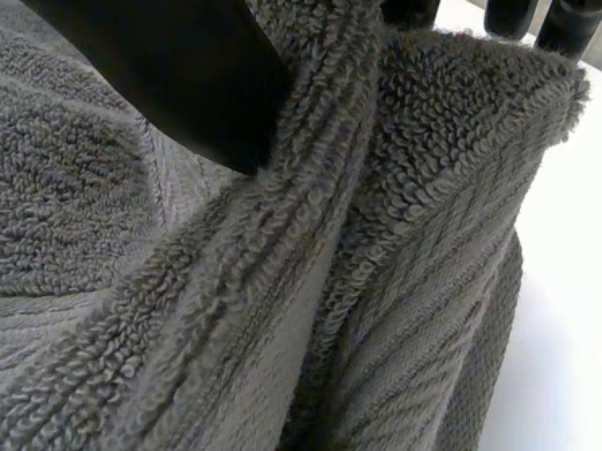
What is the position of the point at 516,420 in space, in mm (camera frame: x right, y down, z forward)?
(98, 89, 240)

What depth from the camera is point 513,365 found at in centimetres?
26.5

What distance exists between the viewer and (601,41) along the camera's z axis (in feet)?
1.894

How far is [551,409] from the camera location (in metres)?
0.243

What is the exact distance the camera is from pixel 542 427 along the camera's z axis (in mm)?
237

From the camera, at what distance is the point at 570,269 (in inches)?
12.21

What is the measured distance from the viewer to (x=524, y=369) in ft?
0.858

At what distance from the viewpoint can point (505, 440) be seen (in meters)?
0.233

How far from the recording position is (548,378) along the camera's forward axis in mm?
256

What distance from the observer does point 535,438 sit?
0.764ft
